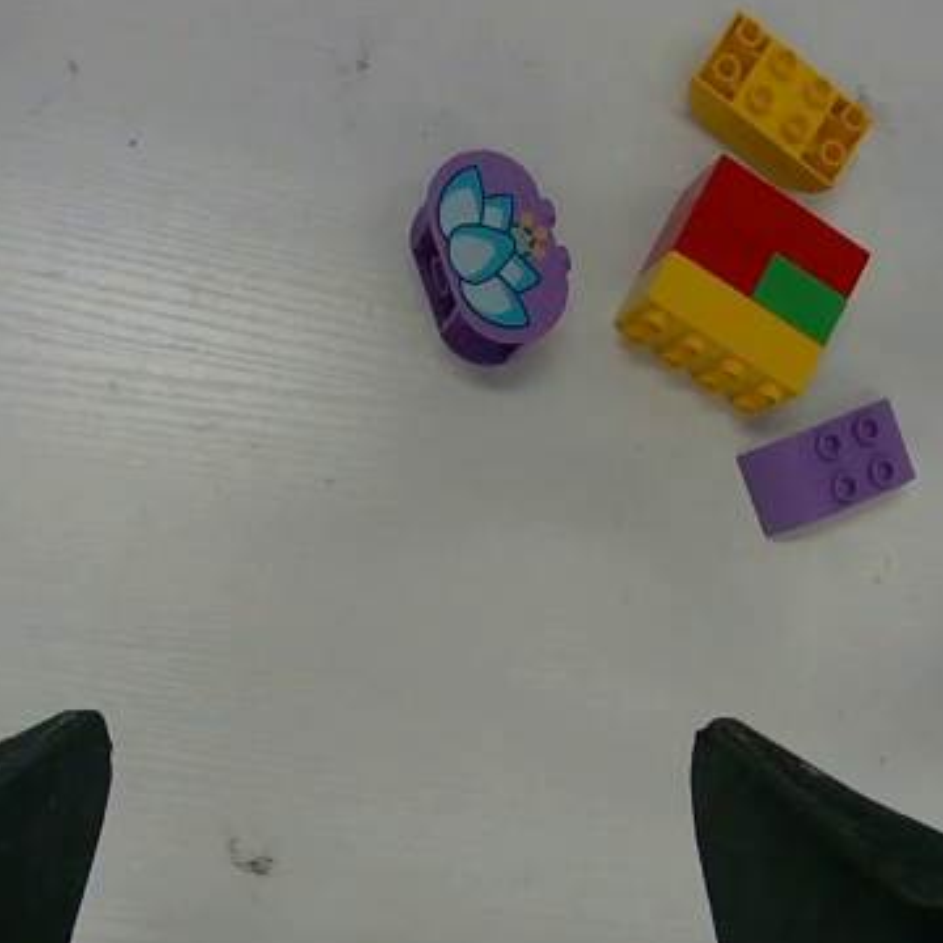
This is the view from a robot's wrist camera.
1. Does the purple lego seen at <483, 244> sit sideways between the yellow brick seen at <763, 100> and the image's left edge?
yes
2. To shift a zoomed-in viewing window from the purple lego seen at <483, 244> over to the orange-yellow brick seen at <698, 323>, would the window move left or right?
right
